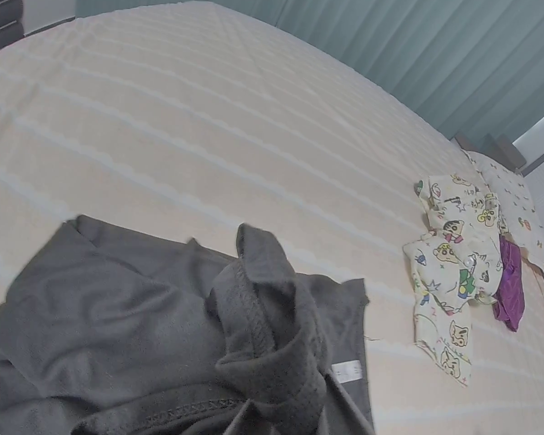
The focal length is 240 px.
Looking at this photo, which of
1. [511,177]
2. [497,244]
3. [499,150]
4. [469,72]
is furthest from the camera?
[499,150]

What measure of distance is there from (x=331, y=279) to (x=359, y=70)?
1439 millimetres

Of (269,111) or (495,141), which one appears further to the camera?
(495,141)

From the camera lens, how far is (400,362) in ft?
0.73

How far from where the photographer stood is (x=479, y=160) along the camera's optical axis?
0.95 m

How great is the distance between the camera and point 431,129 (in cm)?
95.5

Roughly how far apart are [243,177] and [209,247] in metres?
0.11

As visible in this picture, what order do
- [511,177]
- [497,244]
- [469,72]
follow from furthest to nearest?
[469,72]
[511,177]
[497,244]

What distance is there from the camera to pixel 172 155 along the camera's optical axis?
28.1 centimetres

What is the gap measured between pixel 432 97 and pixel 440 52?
0.29m

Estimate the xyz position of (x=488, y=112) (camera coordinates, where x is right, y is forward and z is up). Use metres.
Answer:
(1.385, 1.122, 0.749)

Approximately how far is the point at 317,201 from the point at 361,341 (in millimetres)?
191

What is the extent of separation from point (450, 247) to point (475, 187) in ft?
0.79

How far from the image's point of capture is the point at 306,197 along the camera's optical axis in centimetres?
32.4

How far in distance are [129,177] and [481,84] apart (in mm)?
1791

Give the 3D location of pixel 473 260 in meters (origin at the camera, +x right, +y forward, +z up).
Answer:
(0.309, 0.281, -0.058)

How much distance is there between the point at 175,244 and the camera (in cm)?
21.4

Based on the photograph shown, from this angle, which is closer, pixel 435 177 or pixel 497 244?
pixel 497 244

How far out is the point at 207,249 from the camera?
8.90 inches

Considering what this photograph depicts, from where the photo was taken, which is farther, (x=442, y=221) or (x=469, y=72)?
(x=469, y=72)

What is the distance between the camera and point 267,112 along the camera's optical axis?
41.7cm

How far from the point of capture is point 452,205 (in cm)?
37.0

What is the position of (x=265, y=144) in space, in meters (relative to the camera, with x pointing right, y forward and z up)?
(-0.011, 0.357, 0.111)
